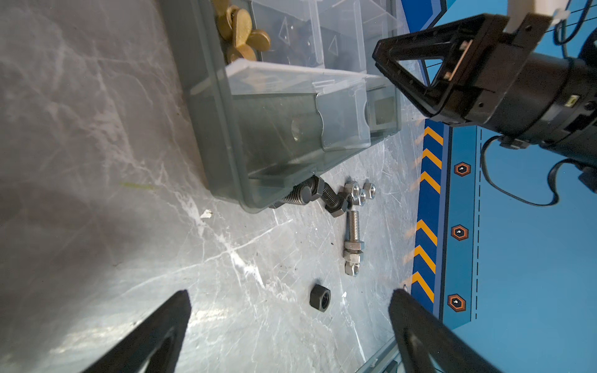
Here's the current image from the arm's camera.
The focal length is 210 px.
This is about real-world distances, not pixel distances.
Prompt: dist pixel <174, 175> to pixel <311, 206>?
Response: The distance of pixel <174, 175> from pixel <311, 206> is about 15 cm.

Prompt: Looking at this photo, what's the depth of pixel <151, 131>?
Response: In this image, the depth of pixel <151, 131> is roughly 12 cm.

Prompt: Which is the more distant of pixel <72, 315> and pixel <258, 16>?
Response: Of pixel <72, 315> and pixel <258, 16>, the more remote from the camera is pixel <258, 16>.

